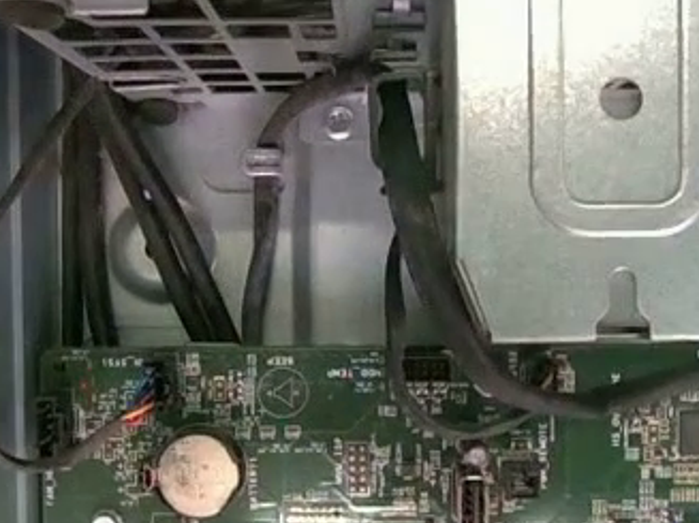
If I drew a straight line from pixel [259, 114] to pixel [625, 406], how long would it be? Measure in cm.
11.9 cm
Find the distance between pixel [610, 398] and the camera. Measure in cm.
19.4 cm
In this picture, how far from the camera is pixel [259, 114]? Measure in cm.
22.5 cm
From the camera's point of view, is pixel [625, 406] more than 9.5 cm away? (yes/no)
yes
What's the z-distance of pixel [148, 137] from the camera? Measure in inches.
9.0 in
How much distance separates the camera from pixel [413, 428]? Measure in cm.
21.0 cm
